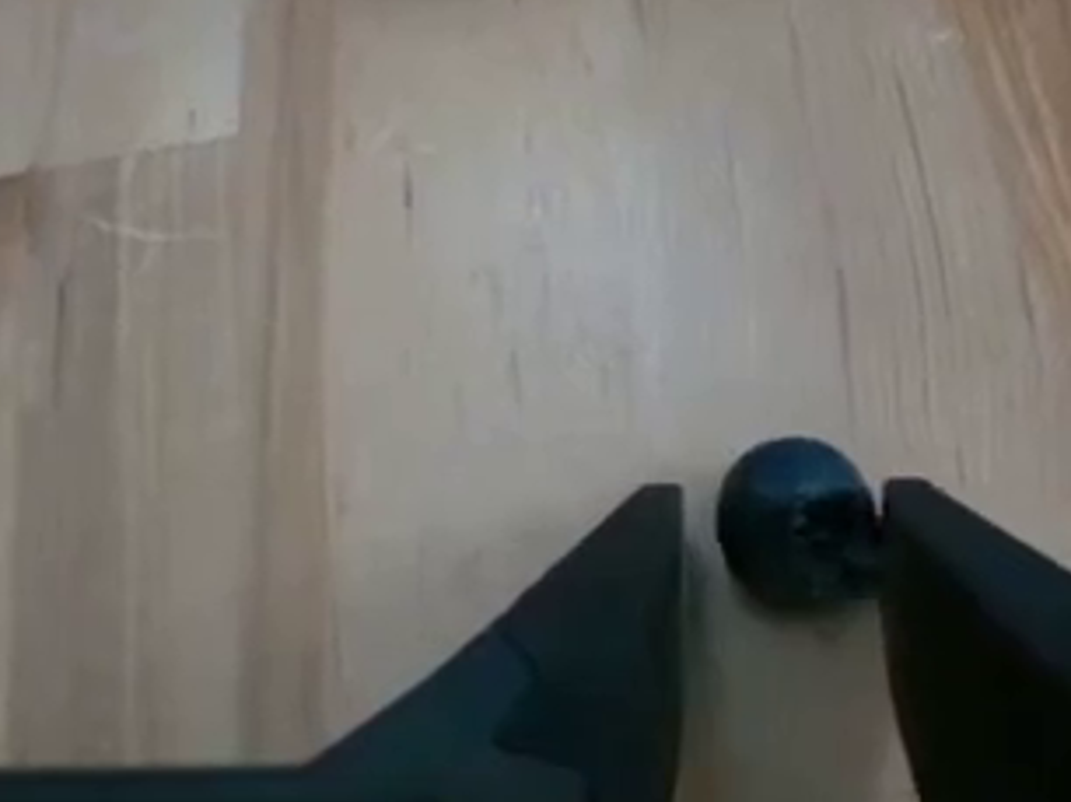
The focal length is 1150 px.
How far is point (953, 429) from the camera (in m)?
0.116
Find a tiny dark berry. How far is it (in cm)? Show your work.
Location: (789, 527)
Edges: (799, 439), (799, 614)
Size in the image = 614 - 439 = 175 px
Real size ≈ 1.6 cm
Distance = focal length × real size / size in the image = 1150 × 1.6 / 175 = 10.5 cm
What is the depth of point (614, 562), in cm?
8.7
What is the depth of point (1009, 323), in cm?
12.1
